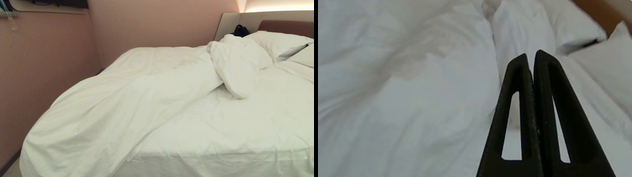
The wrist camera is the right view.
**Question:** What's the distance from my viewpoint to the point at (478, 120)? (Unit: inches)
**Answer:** 29.3 inches

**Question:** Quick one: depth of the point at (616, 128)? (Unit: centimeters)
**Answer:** 136.4 centimeters

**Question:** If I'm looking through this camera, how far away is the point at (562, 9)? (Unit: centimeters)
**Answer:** 188.5 centimeters

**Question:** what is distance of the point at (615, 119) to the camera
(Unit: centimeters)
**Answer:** 139.9 centimeters

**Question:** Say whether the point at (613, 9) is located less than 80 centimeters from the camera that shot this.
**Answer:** No

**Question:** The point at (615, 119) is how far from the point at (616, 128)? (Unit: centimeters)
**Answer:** 5.1 centimeters

